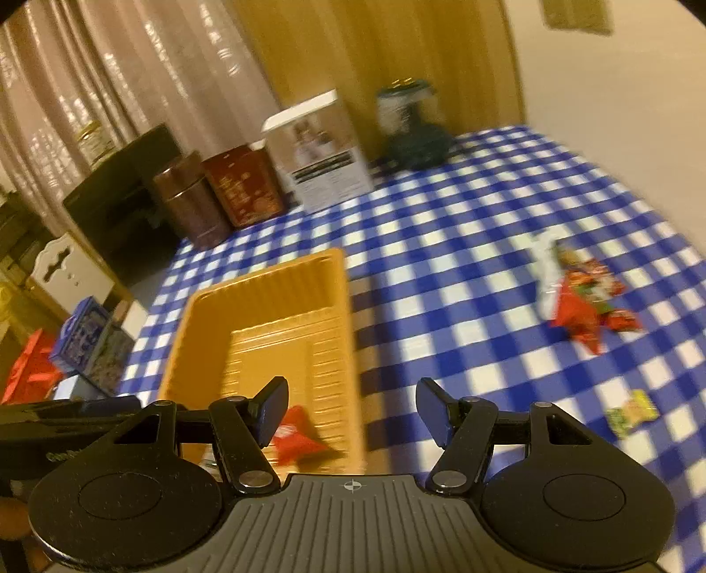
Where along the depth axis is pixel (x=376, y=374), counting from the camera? 12.4 inches
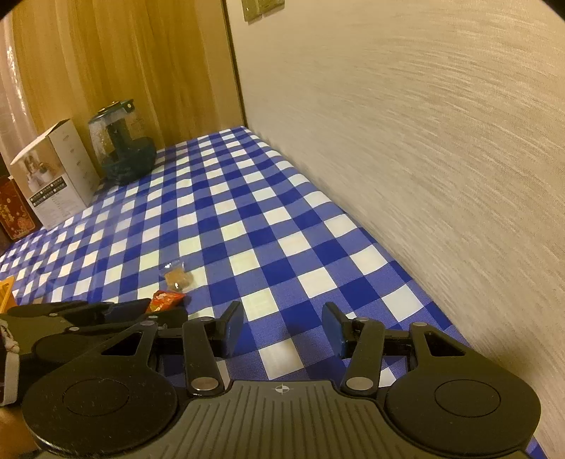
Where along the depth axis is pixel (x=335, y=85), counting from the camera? 8.8 inches
